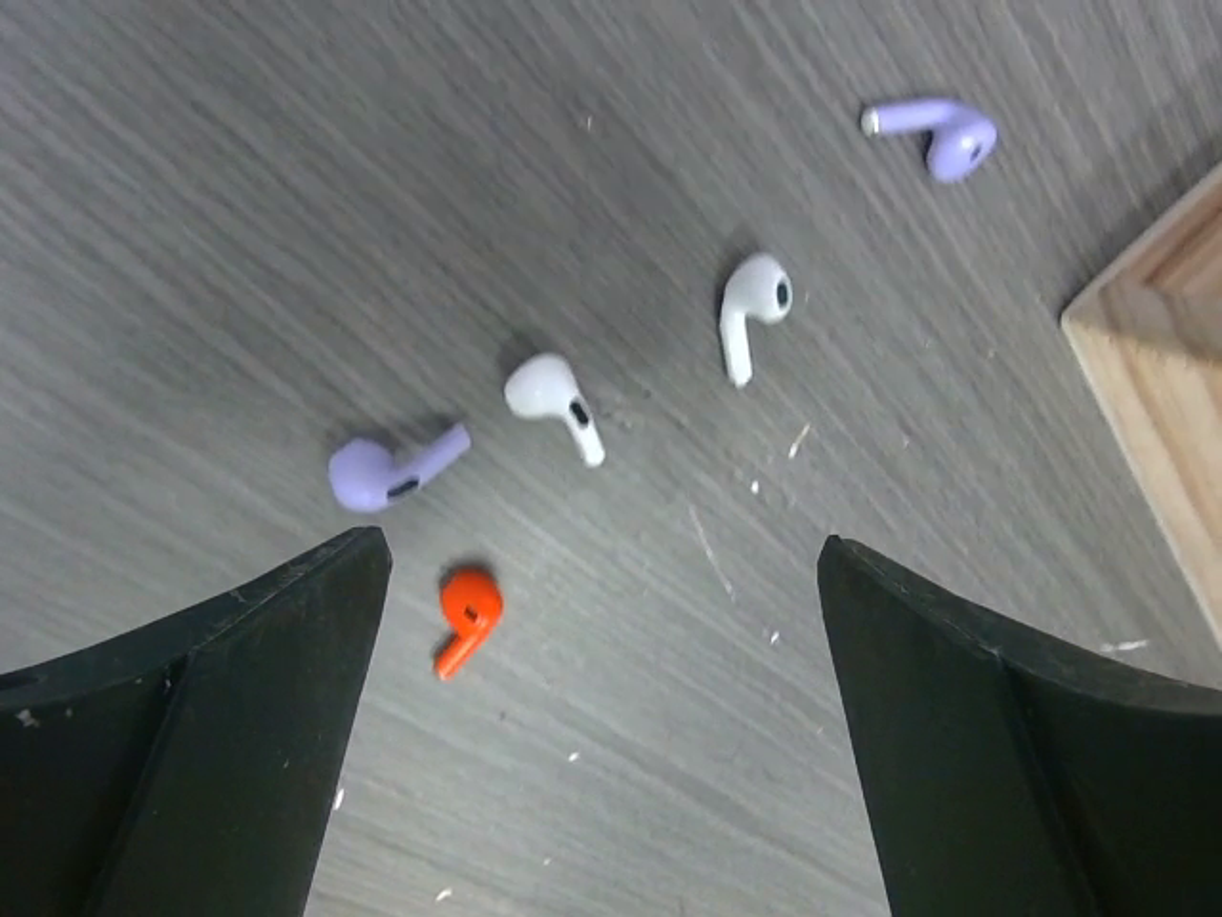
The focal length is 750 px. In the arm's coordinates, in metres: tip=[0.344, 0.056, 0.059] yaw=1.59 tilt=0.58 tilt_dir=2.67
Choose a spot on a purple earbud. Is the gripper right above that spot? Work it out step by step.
Purple earbud: at (367, 478)
Spot straight below the gripper: (549, 465)
Error right in the picture ≈ -0.044 m
Error up in the picture ≈ 0.005 m
Picture right, in the arm's axes = (cos(yaw), sin(yaw)) = (cos(1.59), sin(1.59)) = (-0.019, 1.000)
Picture up, in the arm's axes = (-sin(yaw), cos(yaw)) = (-1.000, -0.019)
Move = error right × picture right + error up × picture up = -0.044 × (-0.019, 1.000) + 0.005 × (-1.000, -0.019) = (-0.004, -0.044) m
New position = tip + move = (0.344, 0.056) + (-0.004, -0.044) = (0.340, 0.012) m
Length of the move = √((-0.004)² + (-0.044)²) = 0.044 m
Lined up (within 0.02 m)? 0.044 ≥ 0.02, so no
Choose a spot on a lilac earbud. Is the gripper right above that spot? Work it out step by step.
Lilac earbud: at (965, 134)
Spot straight below the gripper: (549, 465)
Error right in the picture ≈ 0.098 m
Error up in the picture ≈ 0.078 m
Picture right, in the arm's axes = (cos(yaw), sin(yaw)) = (cos(1.59), sin(1.59)) = (-0.019, 1.000)
Picture up, in the arm's axes = (-sin(yaw), cos(yaw)) = (-1.000, -0.019)
Move = error right × picture right + error up × picture up = 0.098 × (-0.019, 1.000) + 0.078 × (-1.000, -0.019) = (-0.080, 0.097) m
New position = tip + move = (0.344, 0.056) + (-0.080, 0.097) = (0.264, 0.153) m
Length of the move = √((-0.080)² + 0.097²) = 0.126 m
Lined up (within 0.02 m)? 0.126 ≥ 0.02, so no
